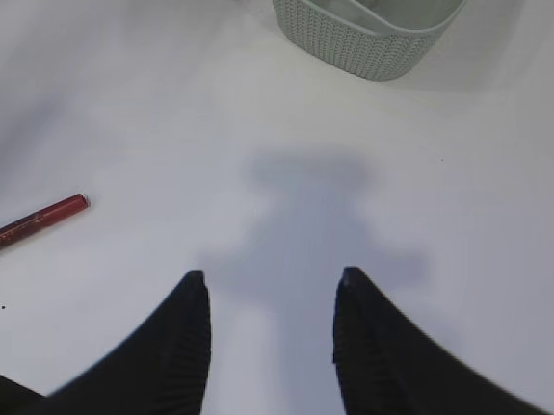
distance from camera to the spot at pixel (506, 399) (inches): 2.7
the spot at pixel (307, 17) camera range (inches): 14.1
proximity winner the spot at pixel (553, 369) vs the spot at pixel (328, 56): spot at pixel (553, 369)
